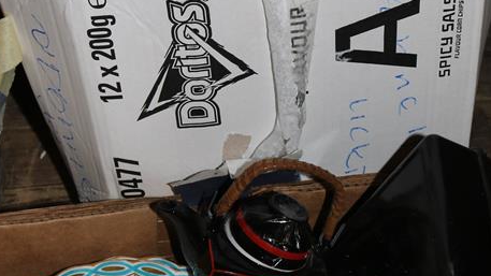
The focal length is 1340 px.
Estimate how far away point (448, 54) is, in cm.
113.5
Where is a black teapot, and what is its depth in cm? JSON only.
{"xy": [257, 245], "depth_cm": 100.8}
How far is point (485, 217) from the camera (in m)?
0.985
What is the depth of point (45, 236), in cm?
111.0
